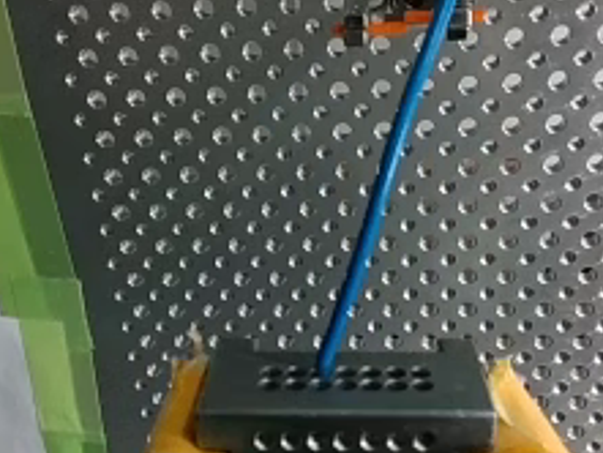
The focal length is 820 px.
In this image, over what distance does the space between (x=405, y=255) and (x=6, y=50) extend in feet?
0.717

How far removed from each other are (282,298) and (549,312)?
0.466 ft

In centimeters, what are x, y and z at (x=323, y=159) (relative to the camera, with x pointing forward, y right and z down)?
(40.6, 1.1, -3.3)

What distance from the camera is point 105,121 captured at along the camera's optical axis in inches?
16.32

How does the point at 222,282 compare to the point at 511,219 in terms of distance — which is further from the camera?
the point at 222,282

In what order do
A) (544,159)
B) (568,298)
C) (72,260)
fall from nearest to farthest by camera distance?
(544,159) < (568,298) < (72,260)

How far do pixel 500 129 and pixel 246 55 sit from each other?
124 mm

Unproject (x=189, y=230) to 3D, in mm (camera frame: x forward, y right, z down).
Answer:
(433, -59, 2)

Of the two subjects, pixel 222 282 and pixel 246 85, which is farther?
pixel 222 282

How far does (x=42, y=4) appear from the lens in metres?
0.395

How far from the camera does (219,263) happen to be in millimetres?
441

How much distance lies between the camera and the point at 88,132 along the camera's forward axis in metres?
0.418

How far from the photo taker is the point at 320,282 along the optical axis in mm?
436

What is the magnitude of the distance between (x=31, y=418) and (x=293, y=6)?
29.9 cm

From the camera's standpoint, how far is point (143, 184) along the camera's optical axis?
42.6 centimetres

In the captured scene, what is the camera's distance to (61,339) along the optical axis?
1.559ft

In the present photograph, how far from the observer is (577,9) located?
0.361 m
